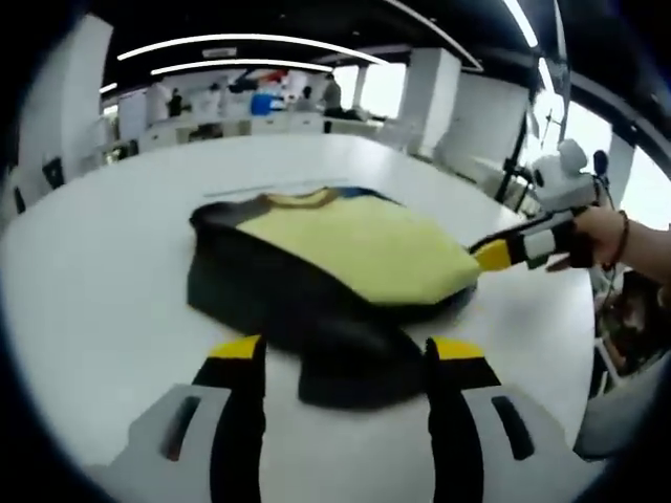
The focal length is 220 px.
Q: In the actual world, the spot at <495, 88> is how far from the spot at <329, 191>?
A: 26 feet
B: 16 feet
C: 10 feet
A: B
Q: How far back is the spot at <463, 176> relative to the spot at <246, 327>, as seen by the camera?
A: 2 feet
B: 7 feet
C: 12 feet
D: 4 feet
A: C
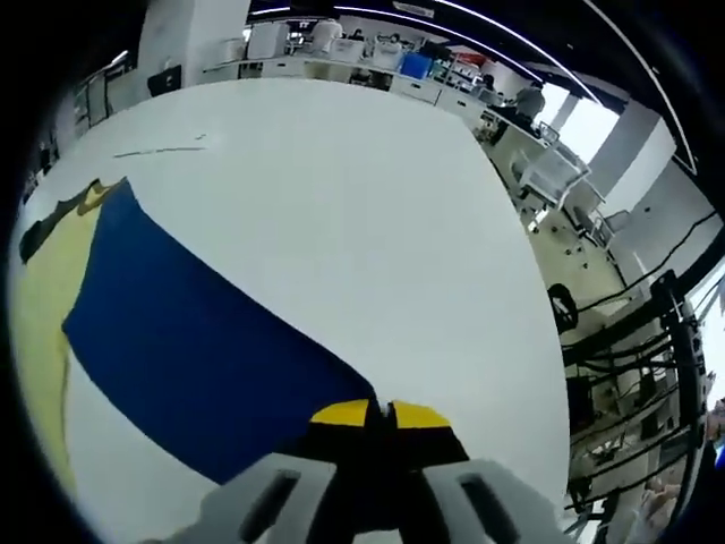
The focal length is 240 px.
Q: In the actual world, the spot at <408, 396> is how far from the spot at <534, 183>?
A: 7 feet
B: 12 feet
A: A
